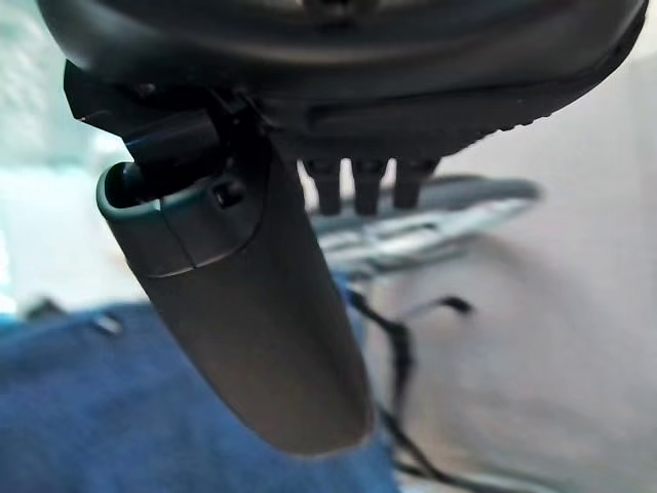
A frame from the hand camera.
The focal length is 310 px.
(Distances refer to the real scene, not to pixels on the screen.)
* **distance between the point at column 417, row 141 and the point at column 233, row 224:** 2 inches.
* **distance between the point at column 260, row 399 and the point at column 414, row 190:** 4 inches.
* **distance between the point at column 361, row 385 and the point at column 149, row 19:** 4 inches.
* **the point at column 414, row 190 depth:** 5 inches.
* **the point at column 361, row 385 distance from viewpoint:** 4 inches.
